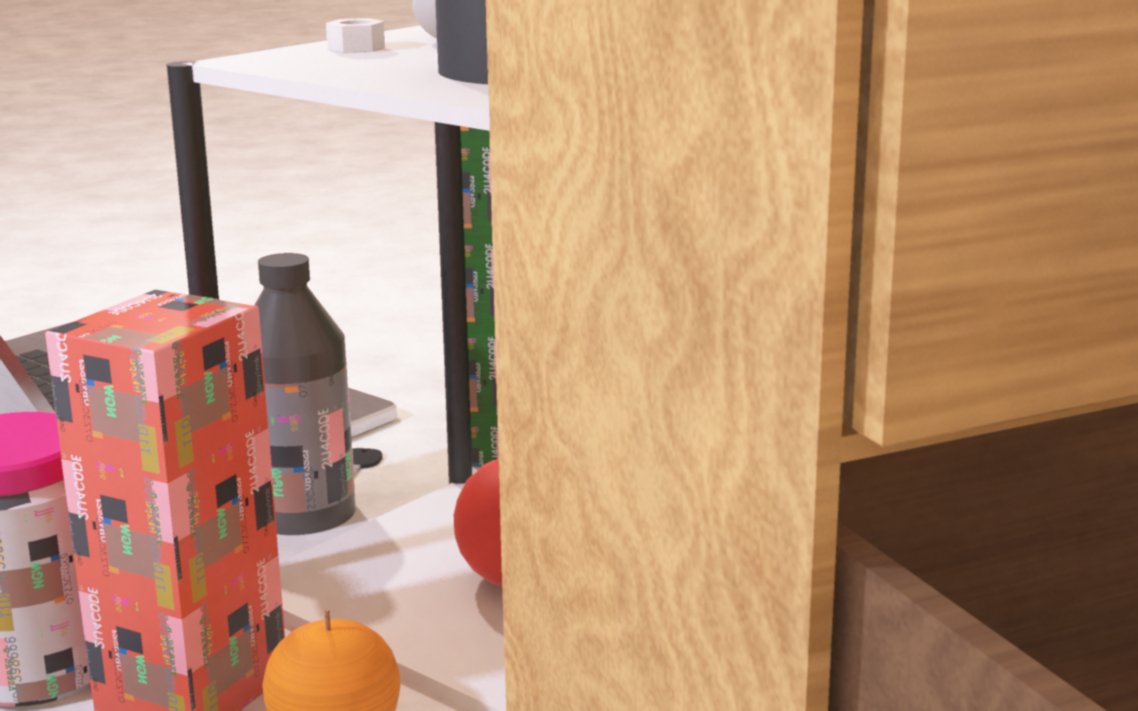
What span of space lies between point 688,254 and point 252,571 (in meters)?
0.41

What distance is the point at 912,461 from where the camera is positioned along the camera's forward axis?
46.5 centimetres

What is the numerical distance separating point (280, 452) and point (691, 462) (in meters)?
0.55

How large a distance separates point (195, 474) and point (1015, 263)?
17.68 inches

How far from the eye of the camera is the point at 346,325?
1.32m

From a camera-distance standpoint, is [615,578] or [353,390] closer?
[615,578]

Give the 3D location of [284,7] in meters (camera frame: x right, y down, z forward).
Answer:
(-0.597, -0.731, 3.322)

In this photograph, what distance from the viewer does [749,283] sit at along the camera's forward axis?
0.38 metres

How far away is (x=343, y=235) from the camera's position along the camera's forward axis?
1598 mm

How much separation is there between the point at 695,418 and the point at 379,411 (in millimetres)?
706

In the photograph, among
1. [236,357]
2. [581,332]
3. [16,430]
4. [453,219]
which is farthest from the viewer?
[453,219]

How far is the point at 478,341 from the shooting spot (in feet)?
3.33

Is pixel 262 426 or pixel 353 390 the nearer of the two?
pixel 262 426

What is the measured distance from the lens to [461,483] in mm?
999

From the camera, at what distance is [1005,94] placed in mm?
343

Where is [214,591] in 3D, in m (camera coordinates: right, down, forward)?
(-0.165, 0.110, 0.736)

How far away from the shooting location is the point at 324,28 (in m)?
3.01
